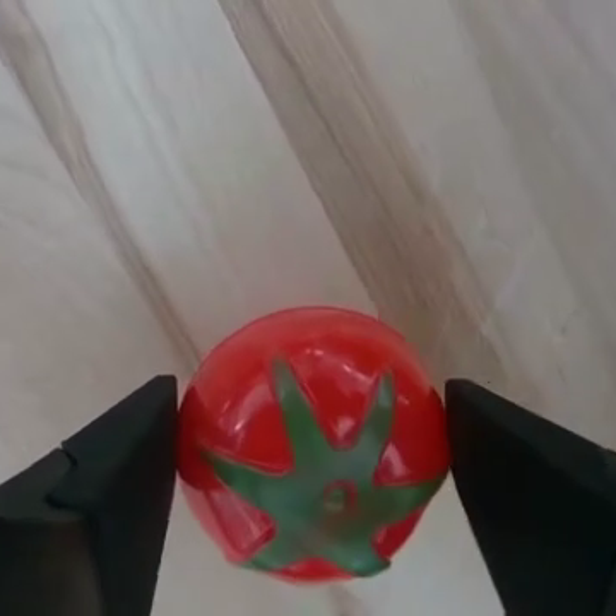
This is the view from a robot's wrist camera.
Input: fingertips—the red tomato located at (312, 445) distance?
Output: Roughly 18 mm
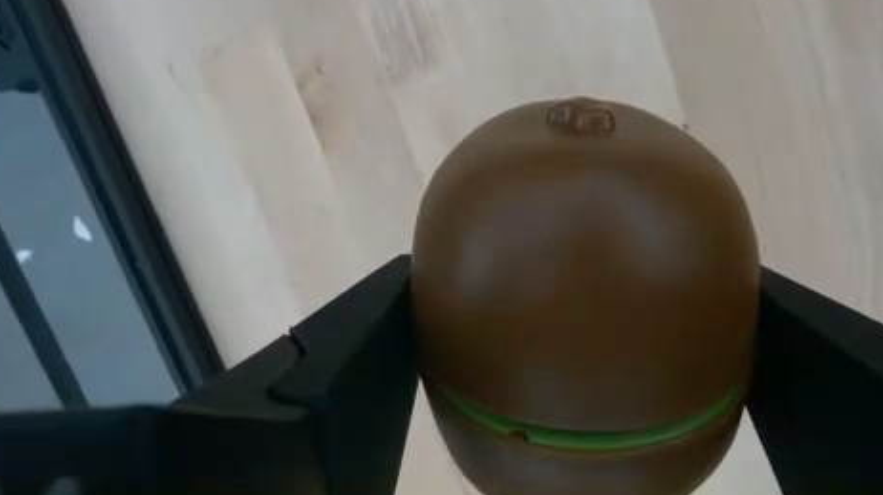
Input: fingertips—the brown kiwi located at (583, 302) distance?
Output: Roughly 33 mm
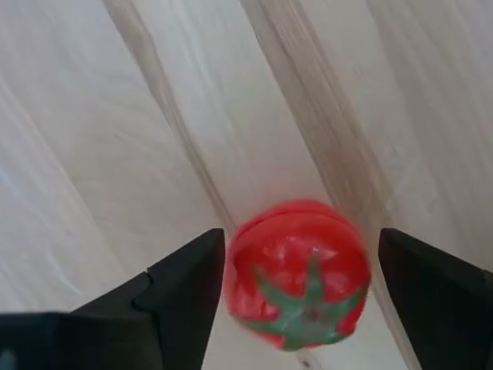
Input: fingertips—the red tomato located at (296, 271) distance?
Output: Roughly 9 mm
